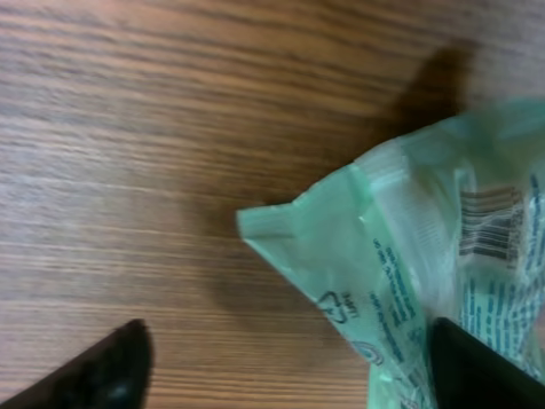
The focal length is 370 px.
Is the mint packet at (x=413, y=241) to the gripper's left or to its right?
Right, as far as I can tell.
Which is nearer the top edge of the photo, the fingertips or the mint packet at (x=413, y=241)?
The mint packet at (x=413, y=241) is closer to the top edge than the fingertips.
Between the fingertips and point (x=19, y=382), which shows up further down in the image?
In the image, point (x=19, y=382) appears further down.
